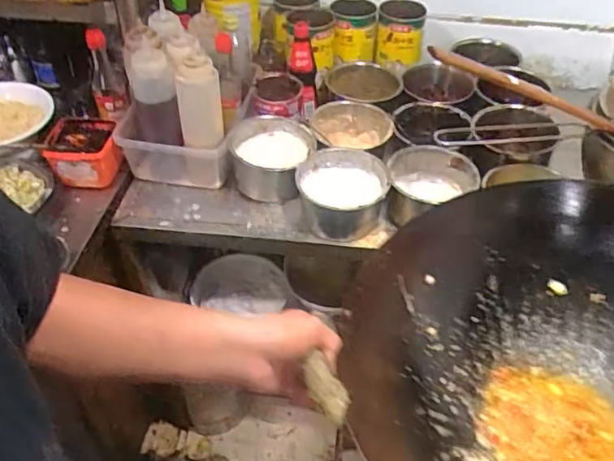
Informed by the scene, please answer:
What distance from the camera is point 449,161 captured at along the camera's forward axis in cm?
106.1

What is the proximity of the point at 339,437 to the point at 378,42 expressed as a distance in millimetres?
1031

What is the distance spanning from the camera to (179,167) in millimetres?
1064

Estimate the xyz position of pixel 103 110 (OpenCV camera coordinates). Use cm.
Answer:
(-38.1, -22.5, 109.7)

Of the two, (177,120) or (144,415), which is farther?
(144,415)

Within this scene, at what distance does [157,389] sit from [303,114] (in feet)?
2.71

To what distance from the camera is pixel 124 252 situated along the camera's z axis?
1127 millimetres

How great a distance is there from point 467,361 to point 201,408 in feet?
3.21

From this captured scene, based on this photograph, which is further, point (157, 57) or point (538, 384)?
point (157, 57)

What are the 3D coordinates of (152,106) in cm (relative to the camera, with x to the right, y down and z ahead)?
(-27.3, -21.8, 103.1)

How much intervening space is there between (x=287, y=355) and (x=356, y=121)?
705 mm

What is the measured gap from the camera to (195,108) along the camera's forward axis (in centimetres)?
100.0

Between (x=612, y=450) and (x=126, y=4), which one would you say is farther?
(x=126, y=4)

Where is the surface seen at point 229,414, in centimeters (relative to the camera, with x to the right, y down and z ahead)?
(-20.8, 49.2, 156.7)

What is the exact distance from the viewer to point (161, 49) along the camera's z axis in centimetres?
100.7

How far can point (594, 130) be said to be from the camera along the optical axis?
935 millimetres

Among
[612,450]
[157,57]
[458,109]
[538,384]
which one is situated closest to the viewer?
[612,450]

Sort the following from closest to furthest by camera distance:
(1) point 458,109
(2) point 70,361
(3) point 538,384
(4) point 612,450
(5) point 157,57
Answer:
(2) point 70,361, (4) point 612,450, (3) point 538,384, (5) point 157,57, (1) point 458,109

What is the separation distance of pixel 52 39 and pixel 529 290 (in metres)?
0.98

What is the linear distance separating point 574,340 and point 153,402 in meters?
1.24

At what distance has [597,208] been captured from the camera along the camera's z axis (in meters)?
0.75

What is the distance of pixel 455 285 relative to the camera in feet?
2.55

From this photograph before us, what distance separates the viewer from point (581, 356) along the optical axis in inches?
29.15
